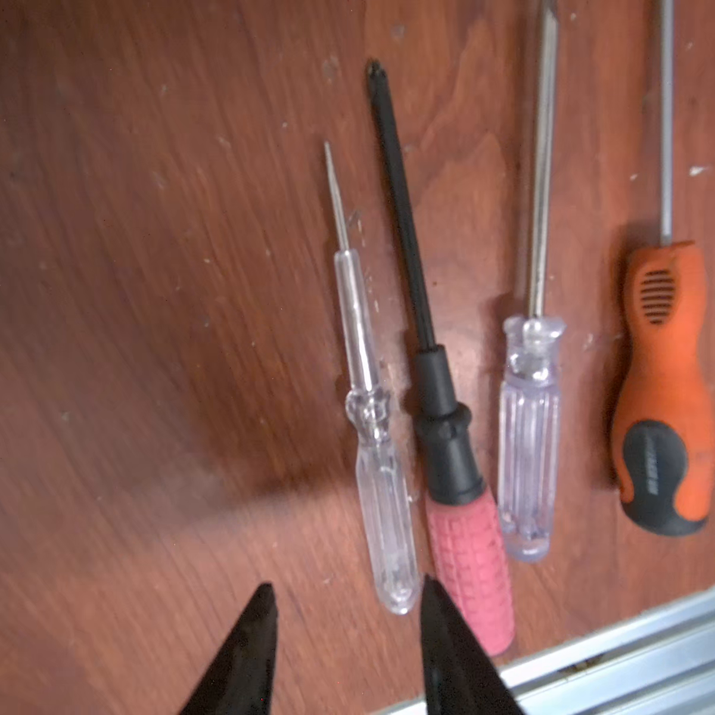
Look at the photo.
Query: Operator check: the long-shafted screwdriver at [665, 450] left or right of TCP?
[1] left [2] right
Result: [2]
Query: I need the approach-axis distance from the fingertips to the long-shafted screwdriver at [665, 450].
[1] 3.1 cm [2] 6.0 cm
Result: [1]
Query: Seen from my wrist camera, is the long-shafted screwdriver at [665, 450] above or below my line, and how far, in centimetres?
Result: Up by 1.4 cm
